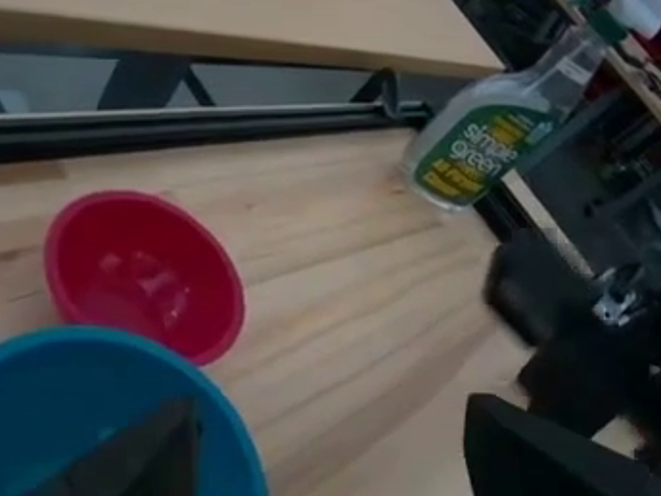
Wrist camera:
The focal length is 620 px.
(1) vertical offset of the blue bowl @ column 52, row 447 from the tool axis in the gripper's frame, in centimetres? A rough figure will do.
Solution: down by 11
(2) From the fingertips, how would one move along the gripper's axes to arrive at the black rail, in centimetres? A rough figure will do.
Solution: left by 18 / up by 3 / forward by 31
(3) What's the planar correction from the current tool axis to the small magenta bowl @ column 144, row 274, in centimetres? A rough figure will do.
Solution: left by 10 / down by 5
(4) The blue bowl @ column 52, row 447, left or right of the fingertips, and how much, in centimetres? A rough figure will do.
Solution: left by 12
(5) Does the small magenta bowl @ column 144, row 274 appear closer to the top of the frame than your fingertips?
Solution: yes
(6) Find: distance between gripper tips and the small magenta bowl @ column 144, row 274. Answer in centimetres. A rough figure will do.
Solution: 29
